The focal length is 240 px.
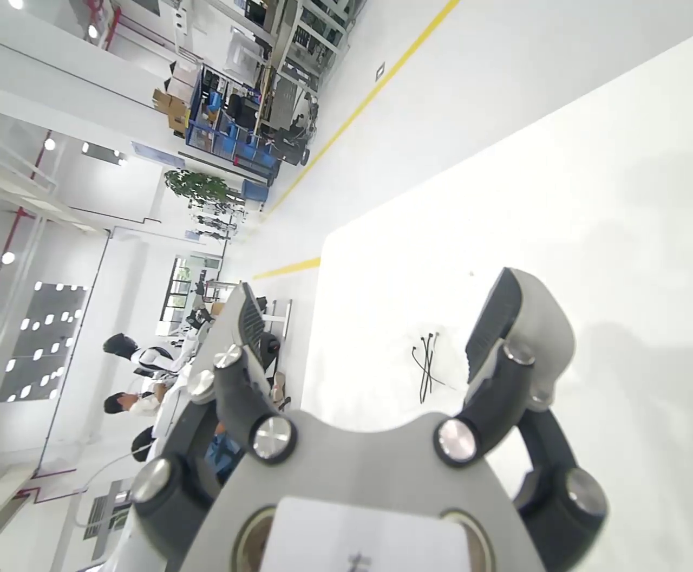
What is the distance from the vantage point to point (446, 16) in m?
1.569

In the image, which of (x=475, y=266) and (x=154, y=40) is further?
(x=154, y=40)

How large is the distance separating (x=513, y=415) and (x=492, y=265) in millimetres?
268

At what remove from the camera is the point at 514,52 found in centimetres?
112.4

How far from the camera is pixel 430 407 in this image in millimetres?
331

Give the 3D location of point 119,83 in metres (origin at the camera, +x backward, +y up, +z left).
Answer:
(-3.961, 3.029, 4.082)

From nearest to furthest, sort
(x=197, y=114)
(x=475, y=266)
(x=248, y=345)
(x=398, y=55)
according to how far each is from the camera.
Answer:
(x=248, y=345)
(x=475, y=266)
(x=398, y=55)
(x=197, y=114)

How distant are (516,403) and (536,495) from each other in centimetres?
2.2

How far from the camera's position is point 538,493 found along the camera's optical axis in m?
0.062

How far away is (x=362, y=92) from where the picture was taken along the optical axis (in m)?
2.431

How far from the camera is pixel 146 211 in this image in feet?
18.361

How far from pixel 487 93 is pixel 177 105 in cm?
524.2

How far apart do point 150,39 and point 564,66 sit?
7.400 meters

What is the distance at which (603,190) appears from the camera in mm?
227

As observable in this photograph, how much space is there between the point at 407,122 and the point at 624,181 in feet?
5.851

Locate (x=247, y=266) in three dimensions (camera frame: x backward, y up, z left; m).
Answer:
(-5.936, 0.029, 2.970)

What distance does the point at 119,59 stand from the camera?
12.930 ft

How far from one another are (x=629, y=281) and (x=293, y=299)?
3.000 meters

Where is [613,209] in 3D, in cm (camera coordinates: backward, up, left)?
(-21.8, 5.3, -22.2)

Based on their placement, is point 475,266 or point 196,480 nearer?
point 196,480

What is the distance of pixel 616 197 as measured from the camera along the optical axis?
21.8cm

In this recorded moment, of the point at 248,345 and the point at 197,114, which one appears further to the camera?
the point at 197,114

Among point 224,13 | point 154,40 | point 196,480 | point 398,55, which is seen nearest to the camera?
point 196,480
